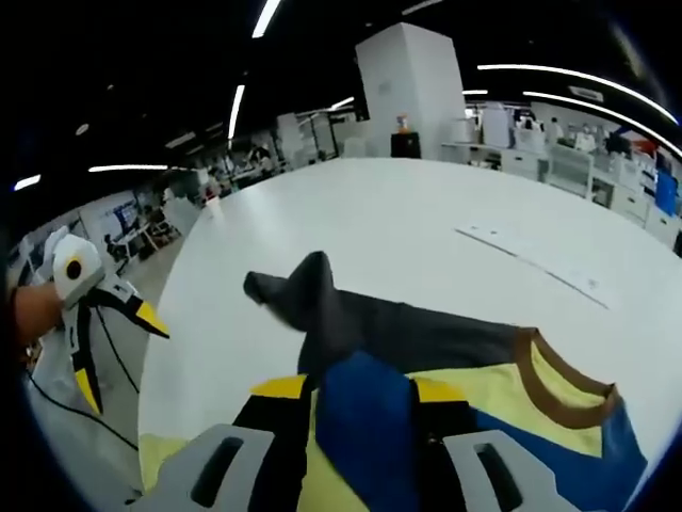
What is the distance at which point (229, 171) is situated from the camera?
13.960 feet

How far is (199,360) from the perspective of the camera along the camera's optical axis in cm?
20.9

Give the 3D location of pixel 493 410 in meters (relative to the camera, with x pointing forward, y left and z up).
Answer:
(0.114, -0.100, -0.097)

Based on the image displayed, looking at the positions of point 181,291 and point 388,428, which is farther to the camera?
point 181,291

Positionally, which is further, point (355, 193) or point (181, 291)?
point (355, 193)

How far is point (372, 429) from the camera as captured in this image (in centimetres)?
11.3

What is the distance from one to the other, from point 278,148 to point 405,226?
5.31 meters

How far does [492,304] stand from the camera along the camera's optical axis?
0.21m

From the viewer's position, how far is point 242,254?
0.42 meters

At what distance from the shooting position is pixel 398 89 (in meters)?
2.23

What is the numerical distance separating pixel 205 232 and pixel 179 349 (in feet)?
1.94

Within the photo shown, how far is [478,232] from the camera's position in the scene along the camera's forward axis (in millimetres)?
336

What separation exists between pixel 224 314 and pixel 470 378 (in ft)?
0.98

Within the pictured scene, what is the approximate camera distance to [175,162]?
359.3 cm

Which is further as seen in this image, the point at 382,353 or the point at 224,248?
the point at 224,248

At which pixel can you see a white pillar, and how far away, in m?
(410,85), 2.057 m

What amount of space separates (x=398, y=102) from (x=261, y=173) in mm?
3508

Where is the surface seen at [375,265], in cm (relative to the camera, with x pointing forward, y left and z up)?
(30.9, -3.2, 1.0)
